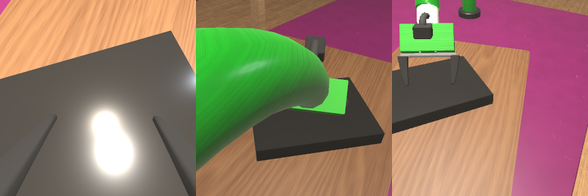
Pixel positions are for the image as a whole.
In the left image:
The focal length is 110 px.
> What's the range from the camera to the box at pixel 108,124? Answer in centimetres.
11.6 centimetres
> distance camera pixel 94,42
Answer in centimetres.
17.2 centimetres
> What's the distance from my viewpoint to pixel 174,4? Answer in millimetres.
180 millimetres
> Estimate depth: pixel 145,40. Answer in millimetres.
135 millimetres
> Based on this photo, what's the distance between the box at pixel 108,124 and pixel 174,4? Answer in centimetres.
23.7 centimetres
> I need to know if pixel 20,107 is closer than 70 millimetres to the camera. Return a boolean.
false
